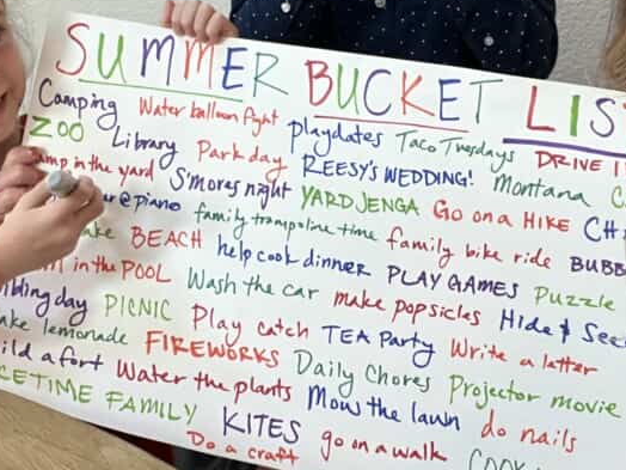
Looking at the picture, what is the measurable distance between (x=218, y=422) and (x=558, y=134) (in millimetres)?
437

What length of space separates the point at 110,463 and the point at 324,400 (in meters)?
0.25

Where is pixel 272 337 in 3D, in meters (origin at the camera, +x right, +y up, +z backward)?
(-0.04, -0.10, -1.02)

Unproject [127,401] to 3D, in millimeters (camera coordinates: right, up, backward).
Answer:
(-188, -167, -1030)

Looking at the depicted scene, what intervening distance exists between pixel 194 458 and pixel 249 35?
504mm

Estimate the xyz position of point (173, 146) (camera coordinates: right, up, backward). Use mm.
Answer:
(-142, 90, -1019)

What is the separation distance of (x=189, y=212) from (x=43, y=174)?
0.16 meters

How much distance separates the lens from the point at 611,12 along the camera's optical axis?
1403mm

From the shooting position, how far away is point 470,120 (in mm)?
982

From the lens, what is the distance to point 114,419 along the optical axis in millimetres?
1035

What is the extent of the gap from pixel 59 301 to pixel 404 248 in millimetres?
354

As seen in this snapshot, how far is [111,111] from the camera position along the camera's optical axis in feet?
3.36

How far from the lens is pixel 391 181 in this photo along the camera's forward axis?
3.29ft

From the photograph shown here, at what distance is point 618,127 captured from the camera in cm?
97

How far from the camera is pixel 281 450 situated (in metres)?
1.03

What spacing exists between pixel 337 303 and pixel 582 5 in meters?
0.66

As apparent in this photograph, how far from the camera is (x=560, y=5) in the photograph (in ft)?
4.72

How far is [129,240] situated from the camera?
1028 mm
